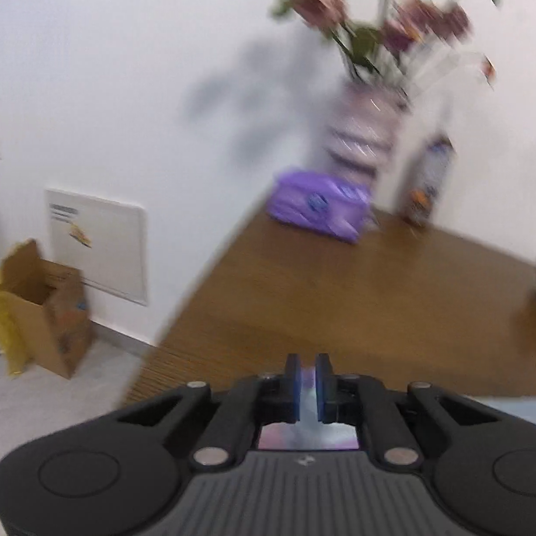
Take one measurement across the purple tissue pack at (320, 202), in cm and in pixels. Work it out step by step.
Real span: about 13.6 cm
Endpoints: (274, 189), (367, 216)
Apparent span = sqrt((367 - 274)^2 + (216 - 189)^2) = 97 px
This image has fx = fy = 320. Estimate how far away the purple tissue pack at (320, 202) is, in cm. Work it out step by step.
Distance = focal length * real span / apparent span = 320 * 13.6 / 97 = 44.9 cm
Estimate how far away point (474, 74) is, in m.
0.50
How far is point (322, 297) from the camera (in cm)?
34.0
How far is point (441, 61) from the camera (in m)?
0.50
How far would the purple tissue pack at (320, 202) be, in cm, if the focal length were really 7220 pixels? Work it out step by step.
Distance = focal length * real span / apparent span = 7220 * 13.6 / 97 = 1012.3 cm
